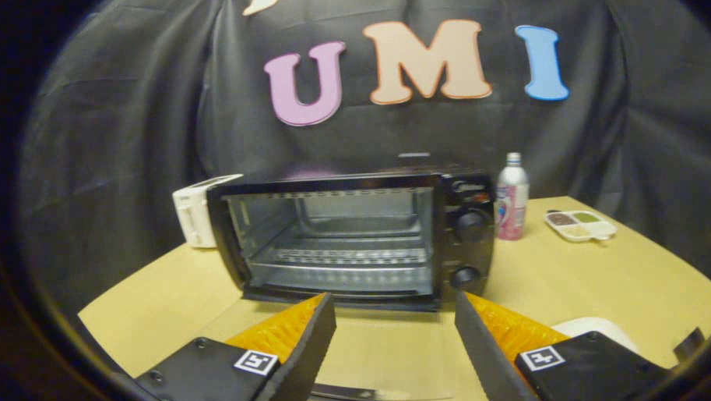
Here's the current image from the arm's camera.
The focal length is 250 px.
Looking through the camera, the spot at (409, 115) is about 655 millimeters away.
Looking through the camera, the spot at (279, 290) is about 325 millimeters away.
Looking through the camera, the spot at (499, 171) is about 645 millimeters away.
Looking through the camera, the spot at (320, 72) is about 680 millimeters away.
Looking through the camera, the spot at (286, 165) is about 827 millimeters away.
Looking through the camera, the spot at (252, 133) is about 820 millimeters away.
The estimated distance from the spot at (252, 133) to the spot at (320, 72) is 335 millimeters.
